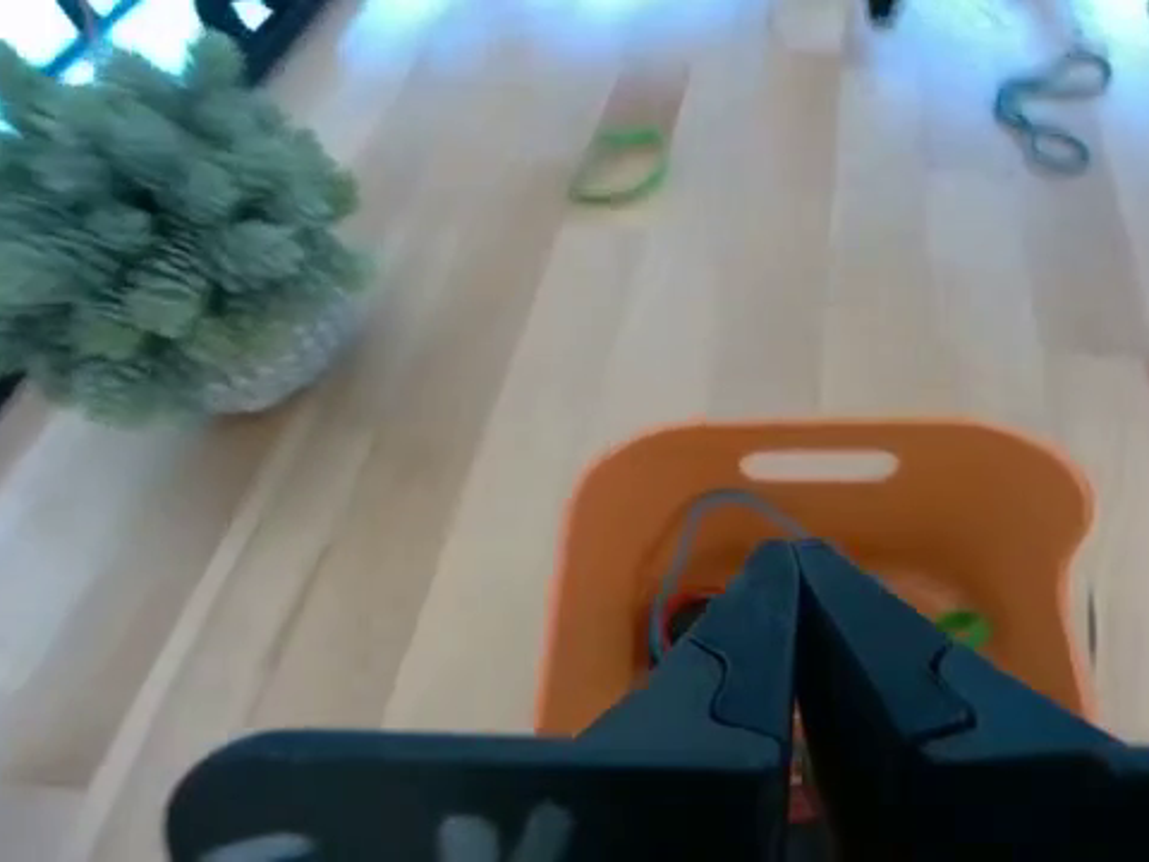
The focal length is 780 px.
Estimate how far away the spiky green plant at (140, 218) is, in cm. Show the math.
Actual size ≈ 12.4 cm
Opposite edges: (136, 56), (147, 417)
Apparent size = sqrt((147 - 136)^2 + (417 - 56)^2) = 361 px
Distance from the camera = focal length * actual size / apparent size = 780 * 12.4 / 361 = 26.8 cm
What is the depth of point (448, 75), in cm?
50.5
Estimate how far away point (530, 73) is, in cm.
49.9
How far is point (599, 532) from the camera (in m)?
0.226
